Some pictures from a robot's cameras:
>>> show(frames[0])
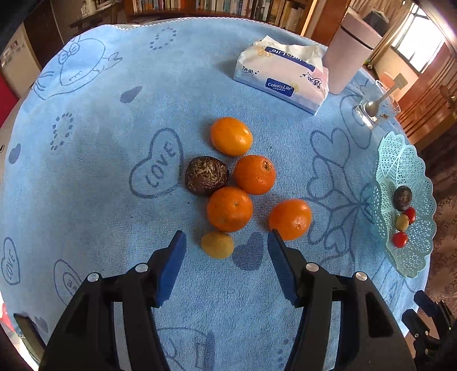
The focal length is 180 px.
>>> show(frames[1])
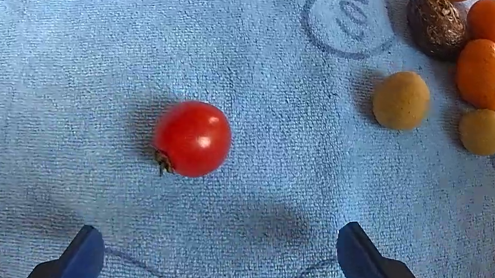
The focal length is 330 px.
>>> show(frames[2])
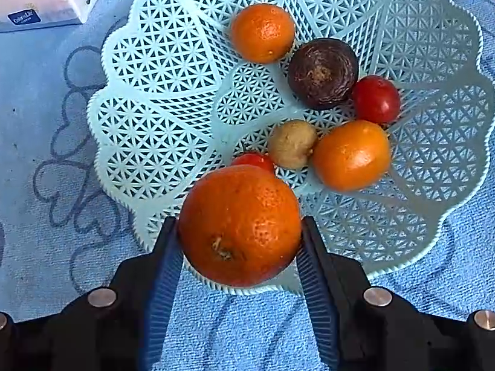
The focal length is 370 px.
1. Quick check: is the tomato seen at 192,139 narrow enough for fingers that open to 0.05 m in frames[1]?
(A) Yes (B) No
A
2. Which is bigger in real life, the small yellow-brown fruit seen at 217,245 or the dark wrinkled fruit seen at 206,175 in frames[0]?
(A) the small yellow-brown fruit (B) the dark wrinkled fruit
B
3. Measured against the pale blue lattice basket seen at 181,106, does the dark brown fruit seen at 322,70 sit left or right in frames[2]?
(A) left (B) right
B
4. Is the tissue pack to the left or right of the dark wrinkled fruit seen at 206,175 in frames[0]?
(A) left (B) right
B
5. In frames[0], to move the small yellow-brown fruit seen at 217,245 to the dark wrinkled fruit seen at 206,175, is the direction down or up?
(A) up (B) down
A
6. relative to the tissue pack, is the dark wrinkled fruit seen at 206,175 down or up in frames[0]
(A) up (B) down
B
